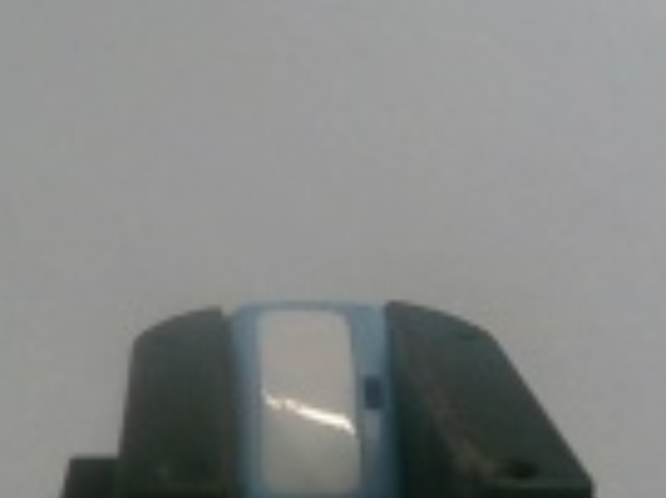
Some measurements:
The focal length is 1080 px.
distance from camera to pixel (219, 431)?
roughly 8.2 cm
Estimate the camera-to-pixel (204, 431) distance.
roughly 8.2 cm
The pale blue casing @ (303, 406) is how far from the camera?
roughly 9.4 cm
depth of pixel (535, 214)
roughly 24.7 cm
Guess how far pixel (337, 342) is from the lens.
roughly 9.8 cm
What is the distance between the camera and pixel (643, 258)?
roughly 24.1 cm
